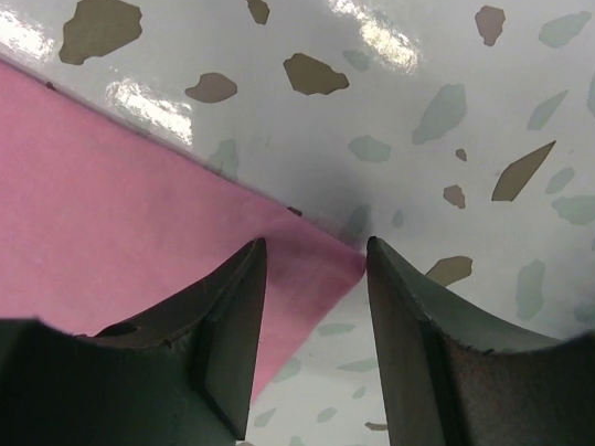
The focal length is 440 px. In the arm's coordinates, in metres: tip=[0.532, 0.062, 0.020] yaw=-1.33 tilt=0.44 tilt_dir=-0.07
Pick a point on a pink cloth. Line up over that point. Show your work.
Pink cloth: at (86, 221)
Going straight down, the gripper lands at: (312, 241)
Error right in the image ≈ -0.073 m
Error up in the image ≈ 0.013 m
Image right, in the arm's axes = (cos(yaw), sin(yaw)) = (cos(-1.33), sin(-1.33)) = (0.238, -0.971)
Image up, in the arm's axes = (-sin(yaw), cos(yaw)) = (0.971, 0.238)
Move = error right * image right + error up * image up = -0.073 * (0.238, -0.971) + 0.013 * (0.971, 0.238) = (-0.005, 0.074) m
Target = tip + move = (0.532, 0.062) + (-0.005, 0.074) = (0.527, 0.136) m
Distance to move = sqrt((-0.005)^2 + 0.074^2) = 0.074 m
Lined up before the move (within 0.02 m)? 0.074 >= 0.02, so no
